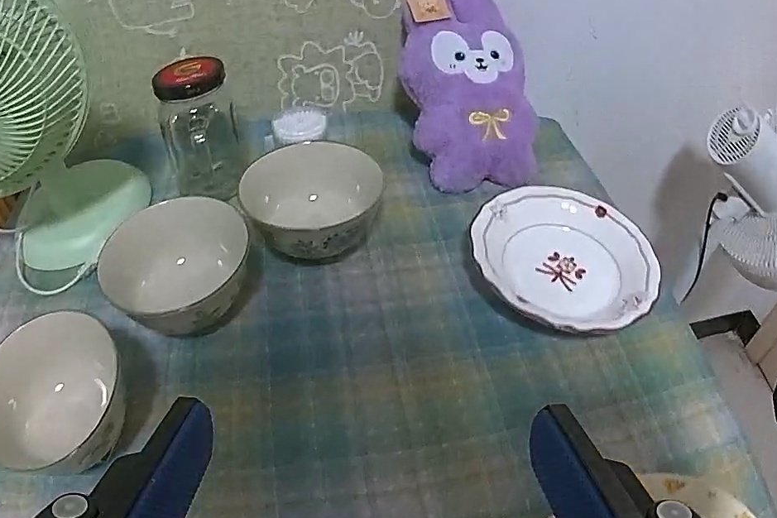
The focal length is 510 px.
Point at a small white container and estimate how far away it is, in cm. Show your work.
Position in the image: (299, 127)
Edge pixels: (272, 129), (327, 120)
Span in the image = √((327 − 272)² + (129 − 120)²) = 56 px
True span ≈ 5.6 cm
Depth = focal length × true span / span in the image = 510 × 5.6 / 56 = 51.0 cm
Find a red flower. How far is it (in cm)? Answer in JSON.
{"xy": [565, 266], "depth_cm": 44.2}
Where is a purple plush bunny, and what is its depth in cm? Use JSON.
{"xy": [471, 98], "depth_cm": 48.1}
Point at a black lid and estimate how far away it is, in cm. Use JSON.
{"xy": [190, 79], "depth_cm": 42.6}
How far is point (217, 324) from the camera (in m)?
0.412
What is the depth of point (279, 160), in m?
0.459
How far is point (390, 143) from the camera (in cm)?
58.6
